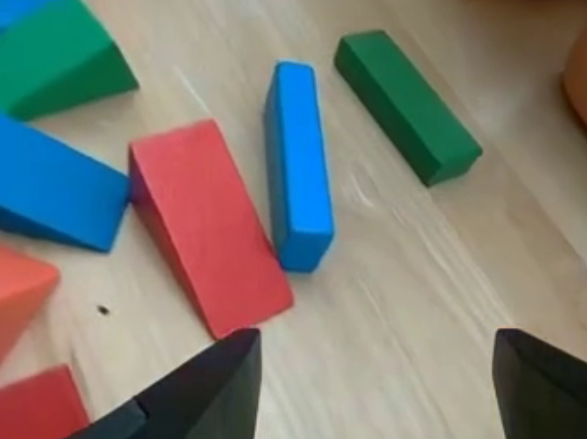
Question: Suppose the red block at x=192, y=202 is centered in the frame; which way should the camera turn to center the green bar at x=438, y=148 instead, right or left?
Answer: right

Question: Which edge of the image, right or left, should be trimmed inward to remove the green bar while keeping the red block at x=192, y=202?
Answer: right

